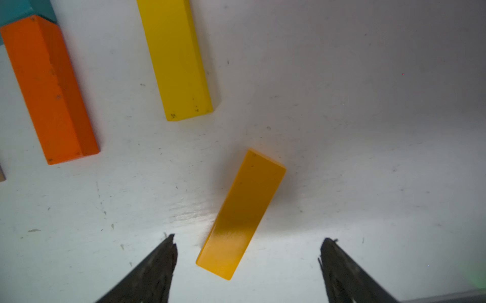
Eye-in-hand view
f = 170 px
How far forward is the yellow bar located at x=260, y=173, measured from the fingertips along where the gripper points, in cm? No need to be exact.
3cm
